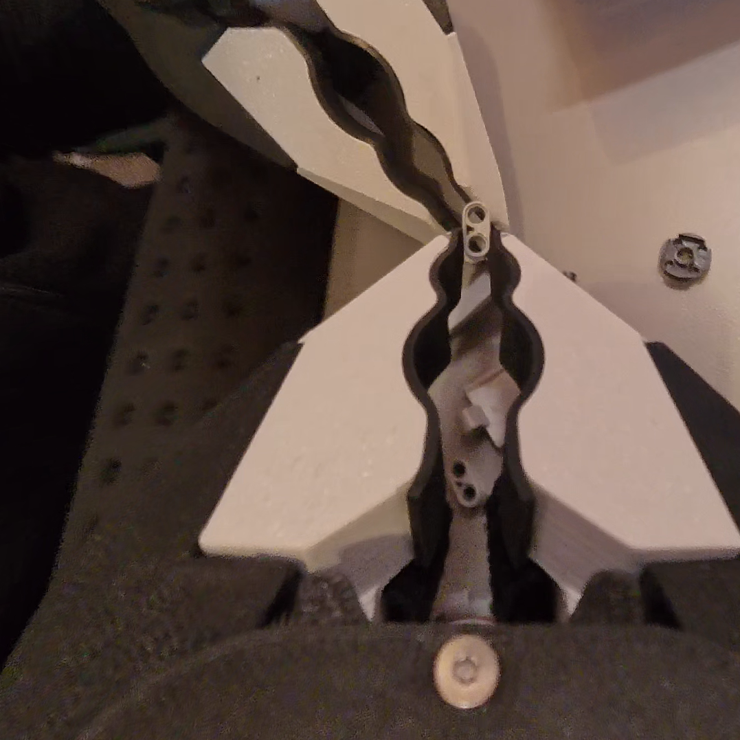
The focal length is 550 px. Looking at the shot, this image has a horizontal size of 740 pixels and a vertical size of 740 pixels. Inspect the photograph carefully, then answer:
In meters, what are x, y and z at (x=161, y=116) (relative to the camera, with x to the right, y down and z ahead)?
(-0.132, -0.171, 0.376)

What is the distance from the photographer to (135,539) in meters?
0.074

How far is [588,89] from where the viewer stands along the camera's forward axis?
0.194 m

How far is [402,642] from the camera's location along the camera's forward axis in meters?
0.056

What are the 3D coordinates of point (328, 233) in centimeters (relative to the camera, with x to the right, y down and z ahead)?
(-1.6, -6.2, 24.3)

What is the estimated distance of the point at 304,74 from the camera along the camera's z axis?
6.25 inches

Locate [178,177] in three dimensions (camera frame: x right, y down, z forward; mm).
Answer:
(-88, -96, 278)

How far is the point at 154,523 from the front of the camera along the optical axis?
0.247ft

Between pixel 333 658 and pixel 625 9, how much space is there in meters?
0.245

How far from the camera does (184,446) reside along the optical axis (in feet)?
0.274

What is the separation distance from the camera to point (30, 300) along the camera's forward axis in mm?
252

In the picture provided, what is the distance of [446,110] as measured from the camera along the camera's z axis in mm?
153

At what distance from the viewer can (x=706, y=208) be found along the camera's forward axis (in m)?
0.163
